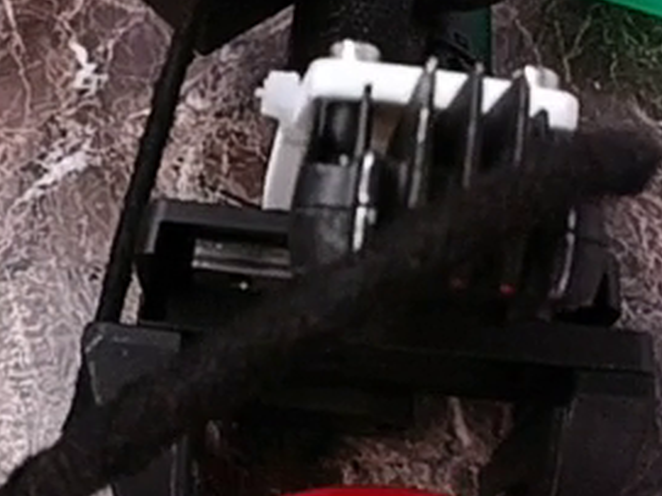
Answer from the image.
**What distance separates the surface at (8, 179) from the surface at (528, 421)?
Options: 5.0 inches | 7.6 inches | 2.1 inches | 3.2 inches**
7.6 inches

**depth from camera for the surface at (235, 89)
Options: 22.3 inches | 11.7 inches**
11.7 inches

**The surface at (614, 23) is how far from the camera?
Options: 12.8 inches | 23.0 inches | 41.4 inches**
12.8 inches

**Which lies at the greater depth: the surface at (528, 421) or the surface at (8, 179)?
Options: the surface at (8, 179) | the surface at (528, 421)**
the surface at (8, 179)

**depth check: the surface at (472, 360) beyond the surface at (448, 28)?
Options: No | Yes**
No

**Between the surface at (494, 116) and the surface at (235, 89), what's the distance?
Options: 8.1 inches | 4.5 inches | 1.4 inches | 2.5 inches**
8.1 inches

